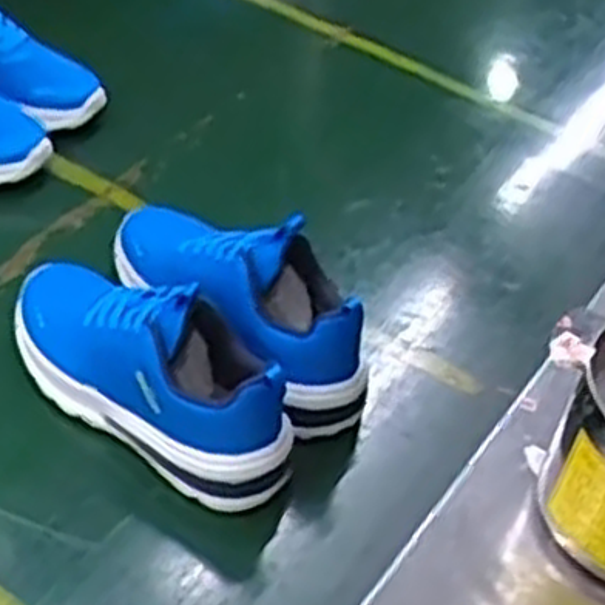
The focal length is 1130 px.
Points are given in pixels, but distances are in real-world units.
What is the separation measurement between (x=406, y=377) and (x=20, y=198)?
0.34 m

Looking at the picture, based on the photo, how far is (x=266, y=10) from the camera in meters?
1.18

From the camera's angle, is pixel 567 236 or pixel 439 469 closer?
pixel 439 469

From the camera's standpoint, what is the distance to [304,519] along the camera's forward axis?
2.443 feet

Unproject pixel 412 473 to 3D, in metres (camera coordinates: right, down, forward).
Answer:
(0.074, 0.114, 0.755)

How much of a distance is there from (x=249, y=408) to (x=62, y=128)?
1.293 feet

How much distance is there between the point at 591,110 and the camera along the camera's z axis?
3.661ft

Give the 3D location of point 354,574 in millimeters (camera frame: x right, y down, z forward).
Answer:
(33, 169, 692)

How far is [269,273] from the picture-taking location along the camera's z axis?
730 mm

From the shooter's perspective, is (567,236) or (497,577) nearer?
(497,577)

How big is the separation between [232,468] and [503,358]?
0.854 feet

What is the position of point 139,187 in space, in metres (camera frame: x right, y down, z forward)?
(-0.136, -0.095, 0.951)

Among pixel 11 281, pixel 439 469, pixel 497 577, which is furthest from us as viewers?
pixel 11 281

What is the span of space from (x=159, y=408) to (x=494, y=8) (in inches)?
29.54

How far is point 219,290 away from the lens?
2.489ft

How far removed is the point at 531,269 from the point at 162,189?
32.1 cm

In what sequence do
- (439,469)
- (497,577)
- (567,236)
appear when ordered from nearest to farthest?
(497,577) < (439,469) < (567,236)

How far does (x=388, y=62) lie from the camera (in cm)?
114.9

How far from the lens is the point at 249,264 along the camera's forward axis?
29.87 inches

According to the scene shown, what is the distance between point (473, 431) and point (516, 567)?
0.419 ft

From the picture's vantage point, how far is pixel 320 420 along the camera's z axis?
74.6 cm

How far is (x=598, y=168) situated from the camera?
1.05 meters

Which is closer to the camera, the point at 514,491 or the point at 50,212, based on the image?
the point at 514,491
